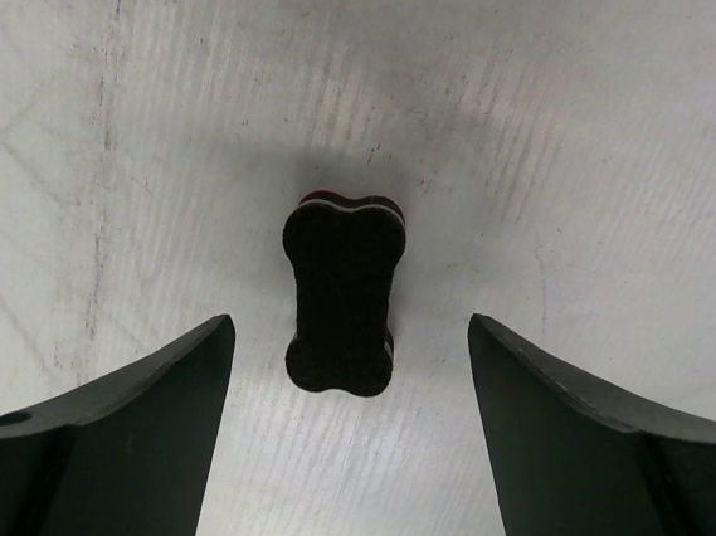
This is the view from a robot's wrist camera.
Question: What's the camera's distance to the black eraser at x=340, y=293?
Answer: 0.166 m from the camera.

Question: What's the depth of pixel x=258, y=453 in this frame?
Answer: Pixel x=258, y=453 sits about 0.214 m away.

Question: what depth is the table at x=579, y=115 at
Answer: The camera is 0.159 m from the table at x=579, y=115.

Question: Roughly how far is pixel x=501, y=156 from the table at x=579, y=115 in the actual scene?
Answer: It comes to 0.027 m.

